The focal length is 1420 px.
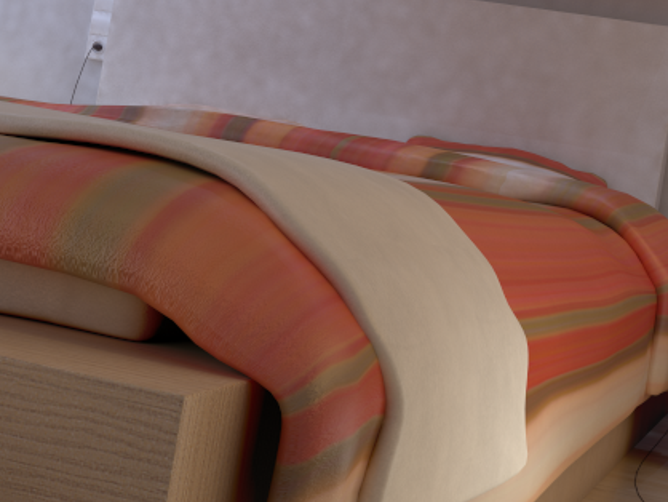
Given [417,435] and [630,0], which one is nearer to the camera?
[417,435]

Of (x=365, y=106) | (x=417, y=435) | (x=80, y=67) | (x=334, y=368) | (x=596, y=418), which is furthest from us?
(x=80, y=67)

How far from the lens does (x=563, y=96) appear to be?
3712 mm

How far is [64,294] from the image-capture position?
1.03 metres

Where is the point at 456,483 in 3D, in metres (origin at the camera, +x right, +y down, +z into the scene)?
(0.11, 0.20, 1.22)

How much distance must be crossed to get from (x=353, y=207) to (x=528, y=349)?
407 millimetres

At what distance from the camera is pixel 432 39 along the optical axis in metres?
3.84

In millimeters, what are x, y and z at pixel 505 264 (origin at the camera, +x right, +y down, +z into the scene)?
(193, 16, 1584)

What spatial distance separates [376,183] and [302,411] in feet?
1.55

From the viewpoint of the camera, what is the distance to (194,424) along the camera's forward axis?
2.86 ft

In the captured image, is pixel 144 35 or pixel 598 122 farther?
pixel 144 35

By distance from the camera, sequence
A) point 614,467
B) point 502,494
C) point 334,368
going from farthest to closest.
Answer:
point 614,467, point 502,494, point 334,368

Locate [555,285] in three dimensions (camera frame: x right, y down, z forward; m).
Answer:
(0.28, 0.04, 1.76)

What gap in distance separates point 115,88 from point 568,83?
1.32 metres

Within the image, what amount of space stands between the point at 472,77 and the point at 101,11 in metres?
1.18

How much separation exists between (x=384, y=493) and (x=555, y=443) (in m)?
0.70

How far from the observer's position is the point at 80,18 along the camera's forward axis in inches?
170

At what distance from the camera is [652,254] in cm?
265

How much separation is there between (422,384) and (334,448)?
0.52 ft

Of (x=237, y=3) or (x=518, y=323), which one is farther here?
(x=237, y=3)

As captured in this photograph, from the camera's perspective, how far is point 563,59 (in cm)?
371

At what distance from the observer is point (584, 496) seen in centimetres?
244

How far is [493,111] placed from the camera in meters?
3.78
